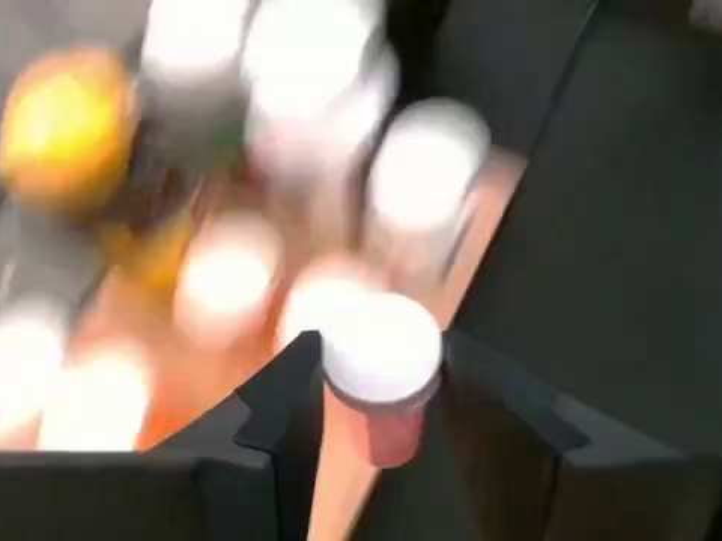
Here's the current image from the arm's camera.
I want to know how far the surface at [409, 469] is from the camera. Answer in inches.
11.5 in.
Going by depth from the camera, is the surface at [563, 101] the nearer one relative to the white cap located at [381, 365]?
no
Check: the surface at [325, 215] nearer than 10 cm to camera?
no
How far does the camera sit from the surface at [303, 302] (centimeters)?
22.4 cm, roughly.
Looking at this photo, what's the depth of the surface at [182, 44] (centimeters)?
The depth is 23.5 cm.
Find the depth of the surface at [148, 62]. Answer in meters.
About 0.233 m.
